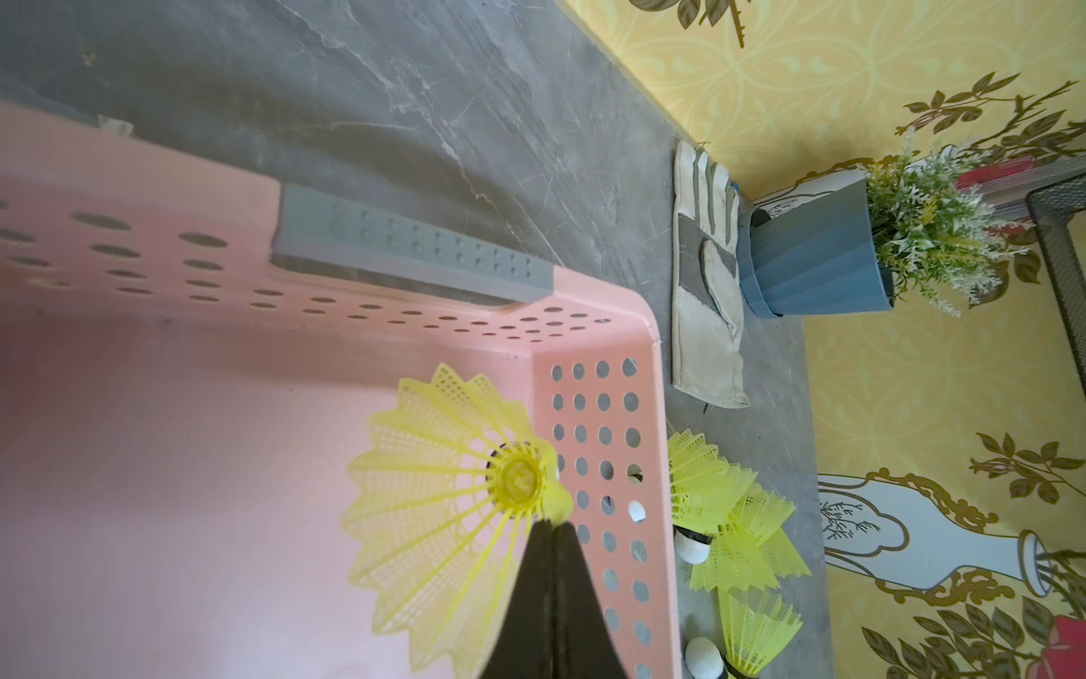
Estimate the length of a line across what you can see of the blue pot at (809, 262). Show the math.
Actual size ~ 11.8 cm
Edges: (795, 207), (825, 314)
Apparent size = sqrt((825 - 795)**2 + (314 - 207)**2) = 111 px
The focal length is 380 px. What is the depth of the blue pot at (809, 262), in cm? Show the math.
Depth = focal length * actual size / apparent size = 380 * 11.8 / 111 = 40.4 cm
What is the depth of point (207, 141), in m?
0.139
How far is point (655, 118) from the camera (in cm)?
37.3
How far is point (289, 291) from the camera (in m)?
0.113
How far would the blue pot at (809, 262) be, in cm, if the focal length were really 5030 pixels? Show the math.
Depth = focal length * actual size / apparent size = 5030 * 11.8 / 111 = 534.7 cm
